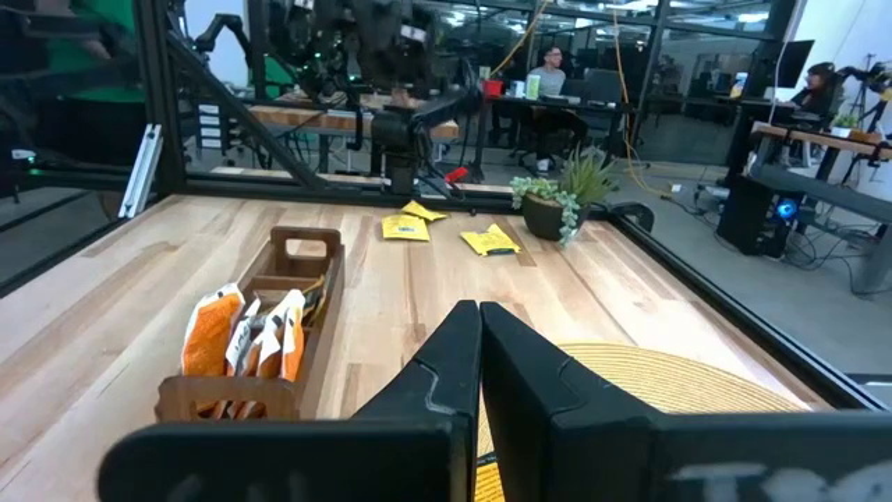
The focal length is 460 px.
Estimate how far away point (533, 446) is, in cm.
6.8
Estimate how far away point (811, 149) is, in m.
3.453
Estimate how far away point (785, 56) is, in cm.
347.9
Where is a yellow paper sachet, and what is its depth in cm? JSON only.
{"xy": [400, 225], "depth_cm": 66.2}
